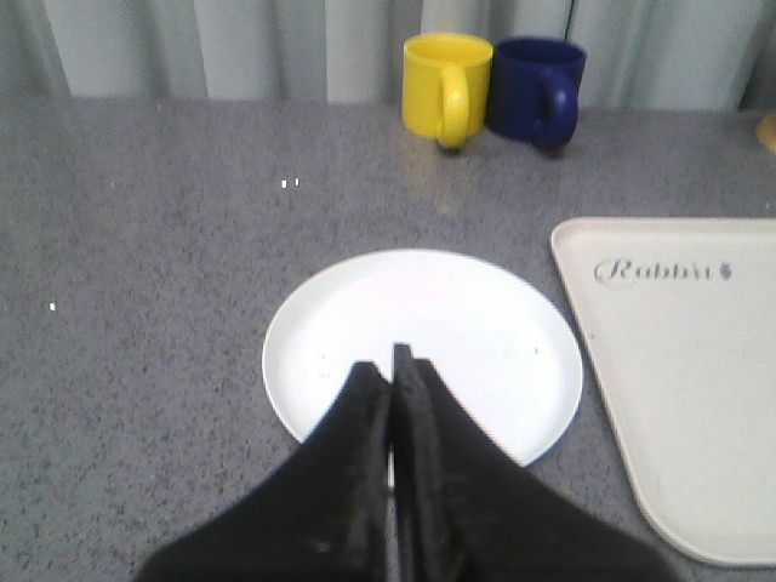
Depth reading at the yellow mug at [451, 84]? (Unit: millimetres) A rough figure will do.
545mm
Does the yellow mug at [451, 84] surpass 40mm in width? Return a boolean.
true
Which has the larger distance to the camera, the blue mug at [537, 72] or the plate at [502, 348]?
the blue mug
